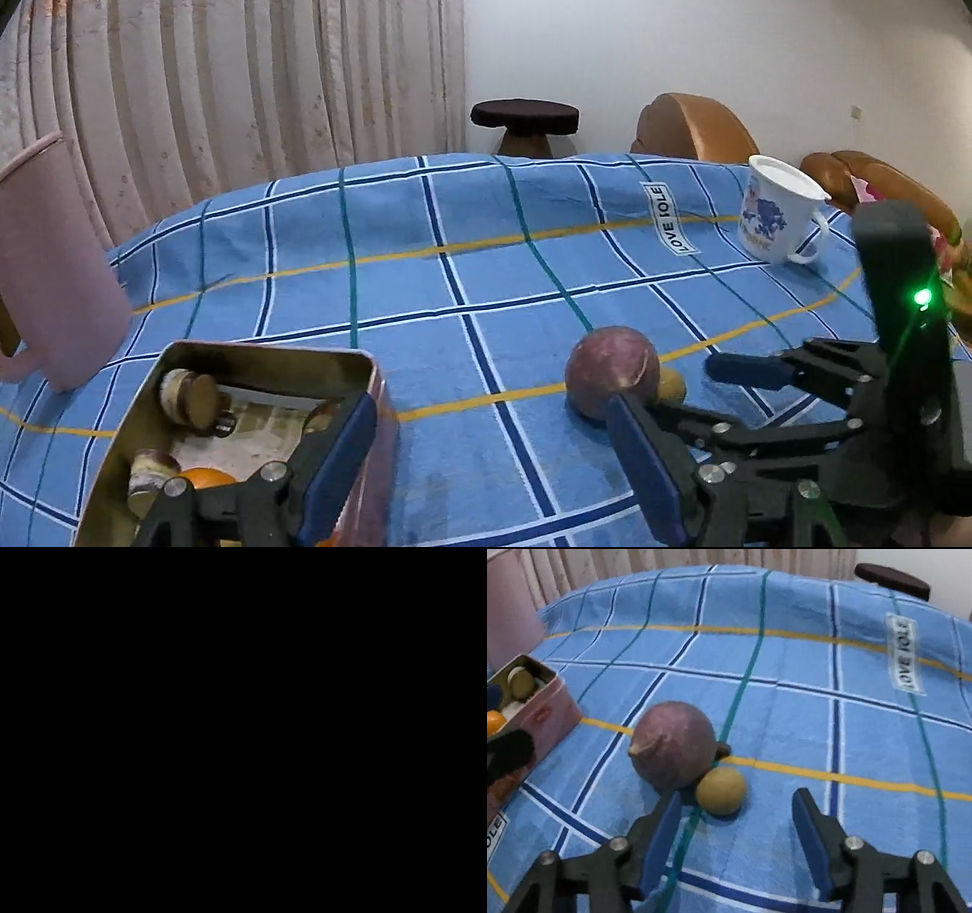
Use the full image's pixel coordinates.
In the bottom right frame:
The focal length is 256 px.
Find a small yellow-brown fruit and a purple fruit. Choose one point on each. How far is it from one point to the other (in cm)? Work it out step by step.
Small yellow-brown fruit: at (720, 791), depth ≈ 12.6 cm
Purple fruit: at (671, 743), depth ≈ 12.0 cm
Gap in the image plane ≈ 3.4 cm
Depth gap = 12.6 - 12.0 = 0.6 cm
Straight-line distance = √(gap in the image plane² + depth gap²) = √(3.4² + 0.6²) = 3.5 cm
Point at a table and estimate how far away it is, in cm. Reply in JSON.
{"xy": [826, 704], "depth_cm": 18.7}
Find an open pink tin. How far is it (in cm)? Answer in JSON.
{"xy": [546, 712], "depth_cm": 16.4}
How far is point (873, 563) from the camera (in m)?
1.54
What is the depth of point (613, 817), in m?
0.13
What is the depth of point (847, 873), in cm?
6.4
